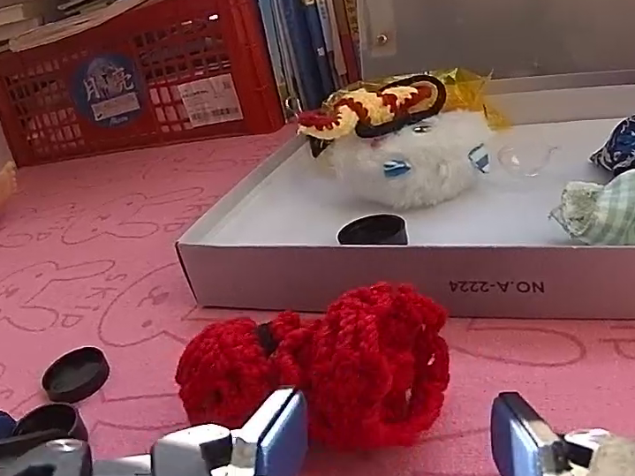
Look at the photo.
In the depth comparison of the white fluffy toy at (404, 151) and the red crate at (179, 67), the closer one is the white fluffy toy.
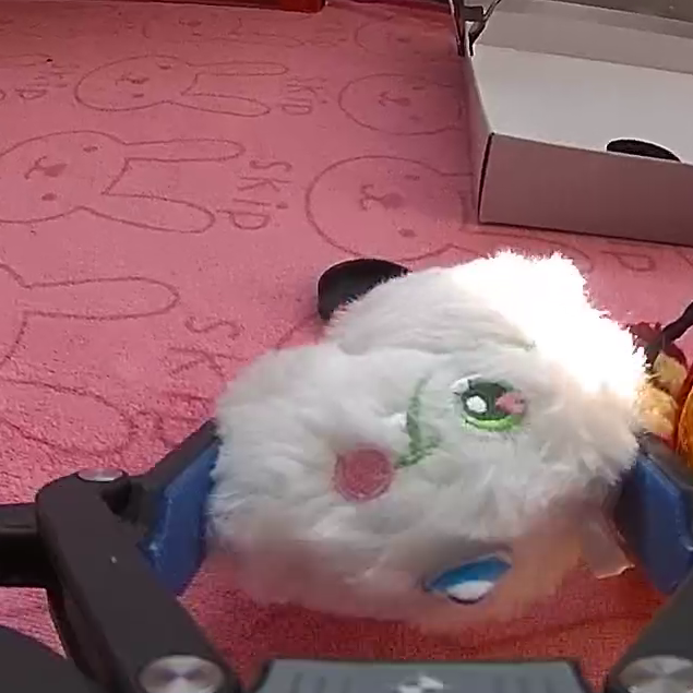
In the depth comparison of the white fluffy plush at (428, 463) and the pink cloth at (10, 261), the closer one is the white fluffy plush.
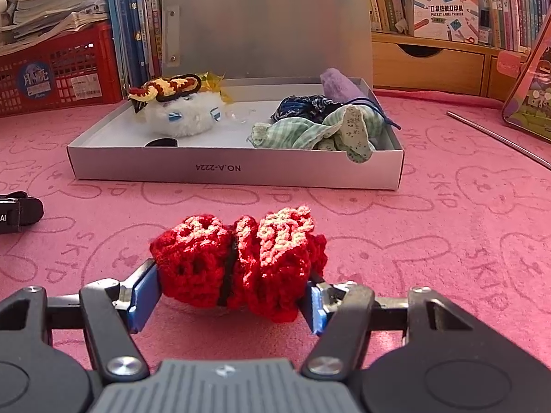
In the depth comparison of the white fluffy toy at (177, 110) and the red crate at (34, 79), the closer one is the white fluffy toy.
